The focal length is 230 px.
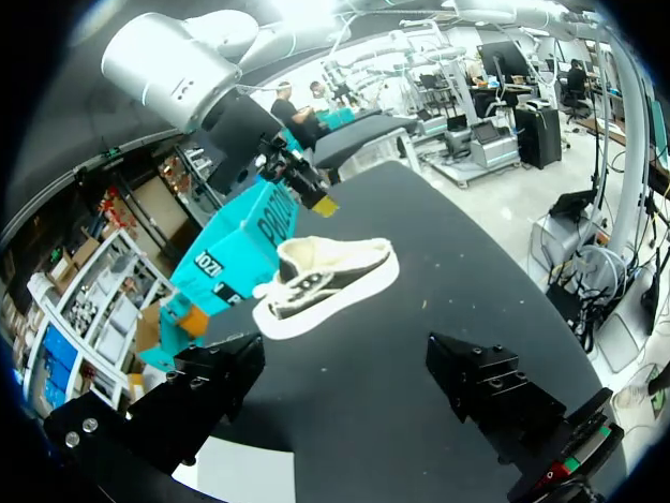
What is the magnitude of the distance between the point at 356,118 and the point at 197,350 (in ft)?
9.482

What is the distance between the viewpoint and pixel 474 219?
4.347 feet

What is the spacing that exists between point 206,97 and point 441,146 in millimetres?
2928

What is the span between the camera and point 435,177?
6.440 ft

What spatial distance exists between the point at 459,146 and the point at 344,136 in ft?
3.978

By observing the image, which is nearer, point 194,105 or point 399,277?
point 194,105

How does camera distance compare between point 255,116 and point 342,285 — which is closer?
point 255,116

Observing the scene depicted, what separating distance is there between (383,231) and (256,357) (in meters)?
0.401

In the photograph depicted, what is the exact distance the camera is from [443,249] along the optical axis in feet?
1.125

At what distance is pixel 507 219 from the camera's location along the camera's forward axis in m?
1.171

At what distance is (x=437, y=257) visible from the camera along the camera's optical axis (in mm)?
336

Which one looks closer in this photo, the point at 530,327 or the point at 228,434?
the point at 530,327

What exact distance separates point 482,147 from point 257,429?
2098 millimetres

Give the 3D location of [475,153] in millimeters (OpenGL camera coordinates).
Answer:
(1227, 879, -1588)

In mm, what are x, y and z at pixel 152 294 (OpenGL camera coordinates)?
(-1978, -437, -1826)

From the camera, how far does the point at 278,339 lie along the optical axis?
1.221 feet

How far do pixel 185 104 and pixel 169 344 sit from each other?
169.4cm

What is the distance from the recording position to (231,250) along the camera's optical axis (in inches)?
17.36

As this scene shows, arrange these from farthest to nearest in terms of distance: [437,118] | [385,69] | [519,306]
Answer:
[437,118]
[385,69]
[519,306]

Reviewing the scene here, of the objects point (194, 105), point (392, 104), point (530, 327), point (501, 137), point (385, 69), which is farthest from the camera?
point (392, 104)

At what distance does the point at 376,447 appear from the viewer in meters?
0.174

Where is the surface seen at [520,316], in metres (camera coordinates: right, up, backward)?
(0.223, -0.077, -0.197)

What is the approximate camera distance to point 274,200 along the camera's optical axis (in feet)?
2.039
